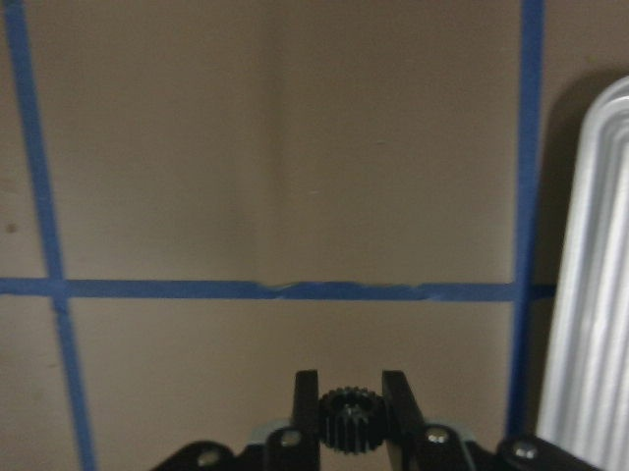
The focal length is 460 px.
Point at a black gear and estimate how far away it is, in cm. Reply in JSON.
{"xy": [352, 414], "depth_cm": 12.7}
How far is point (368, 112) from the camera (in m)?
0.24
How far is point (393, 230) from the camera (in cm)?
25.4
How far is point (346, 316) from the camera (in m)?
0.27
